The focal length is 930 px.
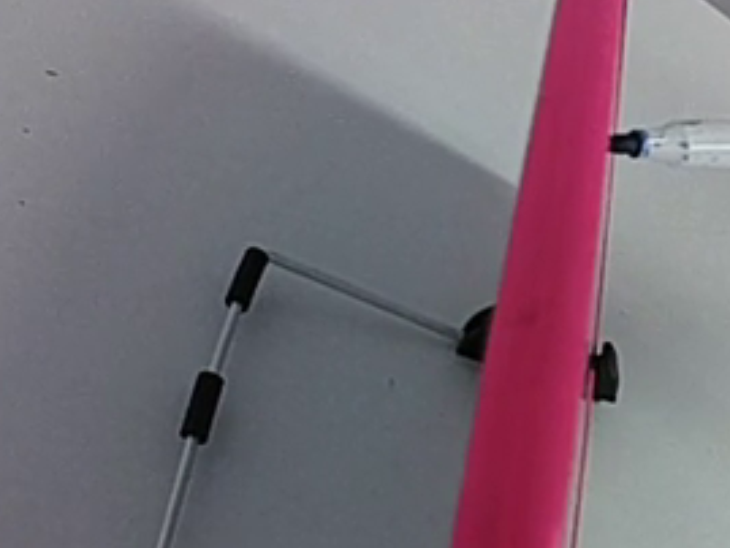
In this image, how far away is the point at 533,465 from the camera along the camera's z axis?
0.168 ft

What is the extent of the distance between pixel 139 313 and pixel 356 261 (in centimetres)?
10.2

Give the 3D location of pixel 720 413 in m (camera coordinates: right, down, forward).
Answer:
(0.174, 0.067, 0.427)

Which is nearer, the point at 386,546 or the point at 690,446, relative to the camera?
the point at 386,546

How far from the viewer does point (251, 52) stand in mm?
489

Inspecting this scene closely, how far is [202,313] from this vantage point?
380 millimetres

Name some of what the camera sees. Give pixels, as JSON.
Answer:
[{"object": "wire stand", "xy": [202, 408]}]

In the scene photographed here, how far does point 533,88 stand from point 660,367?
0.642ft

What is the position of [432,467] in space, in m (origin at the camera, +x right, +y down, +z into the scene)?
(0.027, 0.078, 0.364)

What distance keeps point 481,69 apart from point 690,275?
173 mm

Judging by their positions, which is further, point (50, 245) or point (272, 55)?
point (272, 55)

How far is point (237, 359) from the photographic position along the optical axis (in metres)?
0.371

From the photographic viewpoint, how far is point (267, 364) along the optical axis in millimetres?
373

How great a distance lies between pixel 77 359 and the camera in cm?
35.1

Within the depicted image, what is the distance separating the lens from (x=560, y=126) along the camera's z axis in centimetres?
7.1

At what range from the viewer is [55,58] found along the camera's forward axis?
17.65 inches

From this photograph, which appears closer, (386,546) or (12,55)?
(386,546)

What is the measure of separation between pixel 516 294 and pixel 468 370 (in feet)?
1.130
